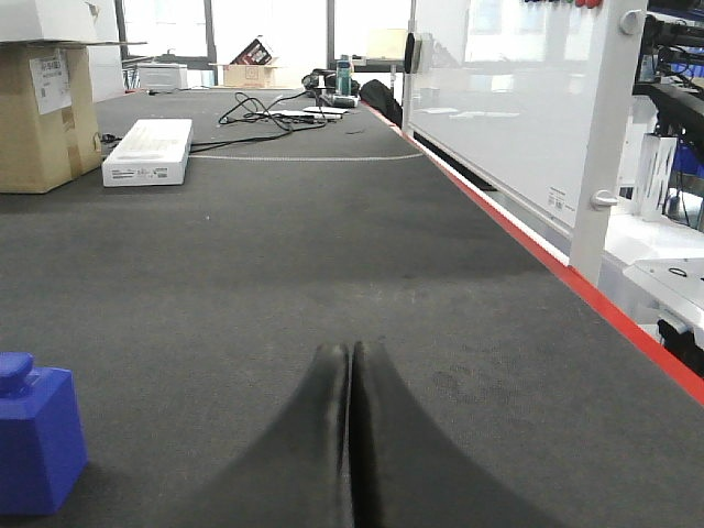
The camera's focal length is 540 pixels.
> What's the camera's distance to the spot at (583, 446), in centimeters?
Its depth is about 37.5 cm.
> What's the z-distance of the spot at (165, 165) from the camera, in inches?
Roughly 40.2 in from the viewpoint.
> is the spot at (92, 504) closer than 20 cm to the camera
No
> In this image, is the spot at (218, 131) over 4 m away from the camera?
No
